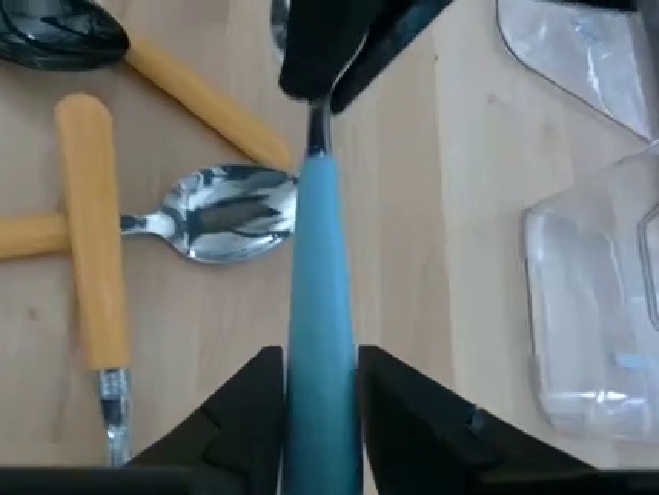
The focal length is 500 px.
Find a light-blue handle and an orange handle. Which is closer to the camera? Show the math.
Light-blue handle: pixel (321, 451), depth ≈ 9.1 cm
Orange handle: pixel (82, 114), depth ≈ 16.9 cm
Depths: 9.1 < 16.9
Closer: light-blue handle
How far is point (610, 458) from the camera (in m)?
0.314
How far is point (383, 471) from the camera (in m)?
0.089
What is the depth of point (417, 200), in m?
0.273
